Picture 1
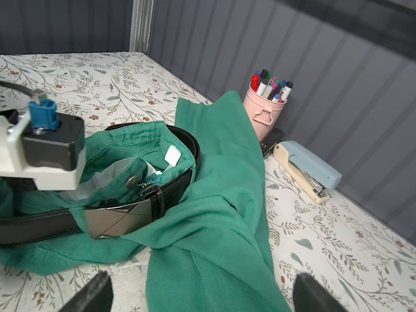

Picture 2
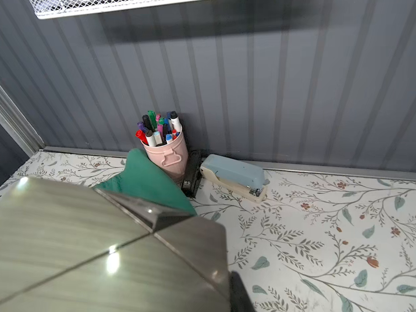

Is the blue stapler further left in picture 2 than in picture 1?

Yes.

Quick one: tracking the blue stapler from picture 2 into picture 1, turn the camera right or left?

Right.

